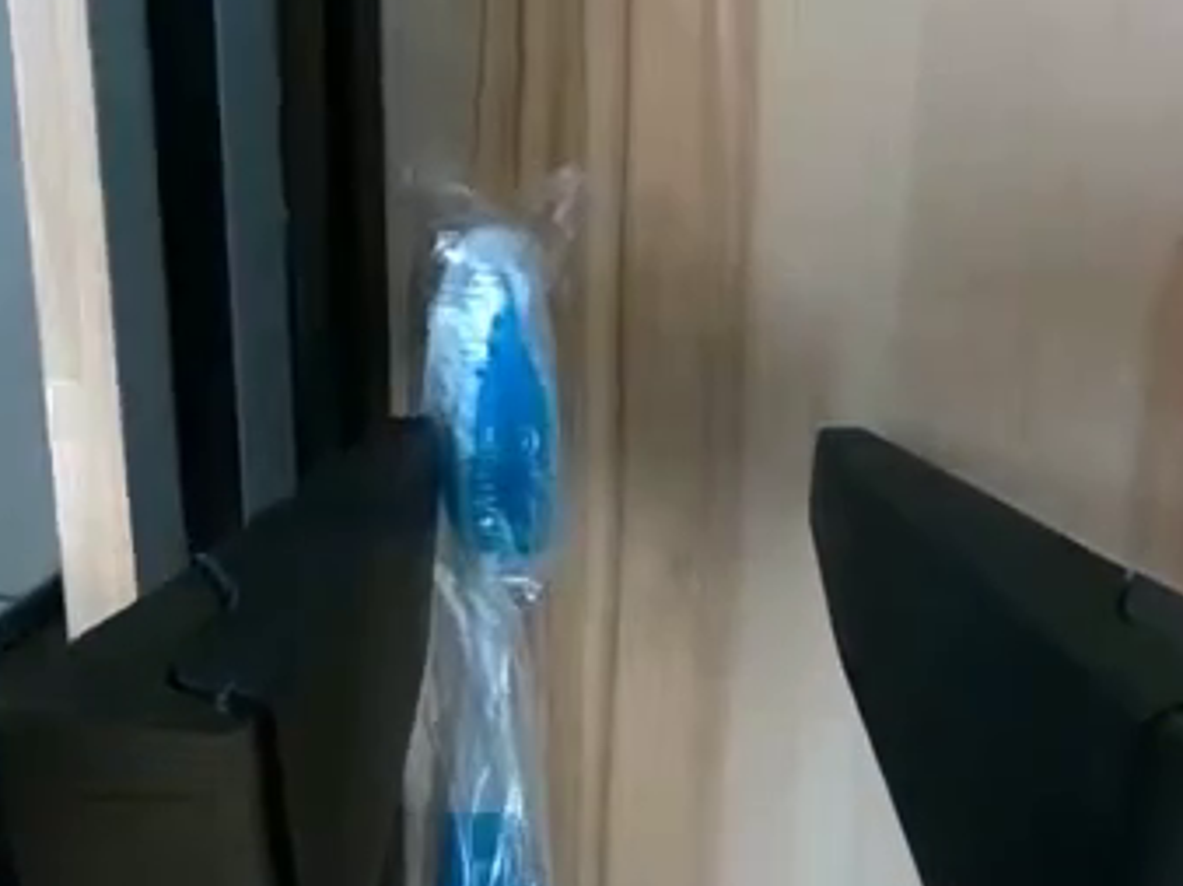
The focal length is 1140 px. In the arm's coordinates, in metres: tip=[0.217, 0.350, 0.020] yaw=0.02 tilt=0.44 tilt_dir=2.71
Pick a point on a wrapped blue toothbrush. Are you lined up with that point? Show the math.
Wrapped blue toothbrush: at (498, 414)
Spot straight below the gripper: (657, 479)
Error right in the picture ≈ -0.011 m
Error up in the picture ≈ 0.009 m
Picture right, in the arm's axes = (cos(yaw), sin(yaw)) = (cos(0.02), sin(0.02)) = (1.000, 0.020)
Picture up, in the arm's axes = (-sin(yaw), cos(yaw)) = (-0.020, 1.000)
Move = error right × picture right + error up × picture up = -0.011 × (1.000, 0.020) + 0.009 × (-0.020, 1.000) = (-0.011, 0.009) m
Target = tip + move = (0.217, 0.350) + (-0.011, 0.009) = (0.206, 0.359) m
Distance to move = √((-0.011)² + 0.009²) = 0.014 m
Lined up (within 0.02 m)? 0.014 < 0.02, so yes
